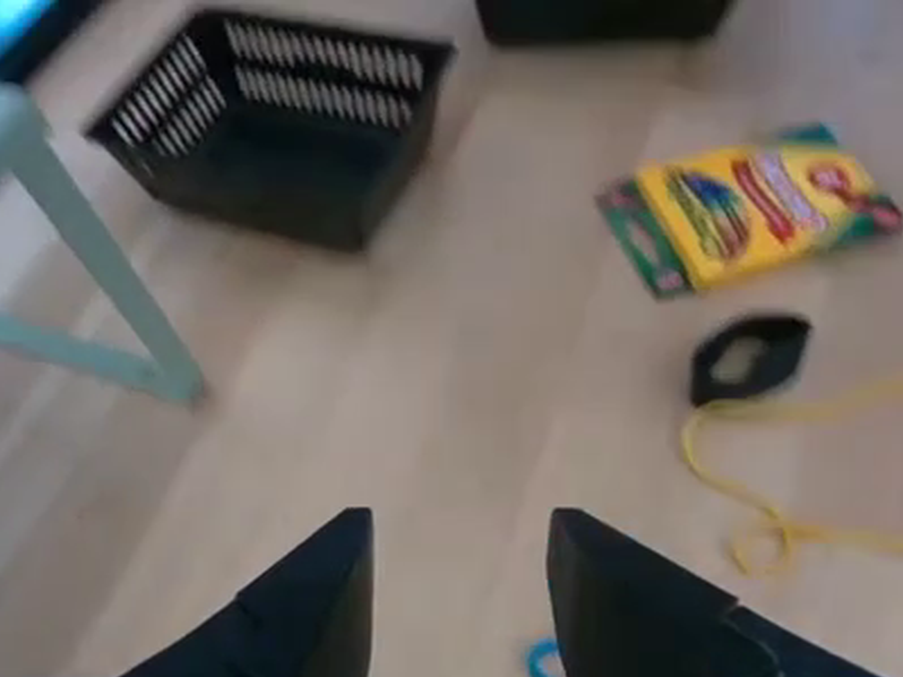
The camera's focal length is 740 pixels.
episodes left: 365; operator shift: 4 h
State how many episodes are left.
365 episodes

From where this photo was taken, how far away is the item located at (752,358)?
Roughly 29.2 centimeters

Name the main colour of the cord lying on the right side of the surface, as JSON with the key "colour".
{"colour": "yellow"}

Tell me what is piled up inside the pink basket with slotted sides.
The basket with slotted sides is black, not pink, and it looks empty.

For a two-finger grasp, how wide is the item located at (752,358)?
Roughly 4.5 centimeters

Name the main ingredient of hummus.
Chickpeas

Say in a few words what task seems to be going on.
Picking up scattered items

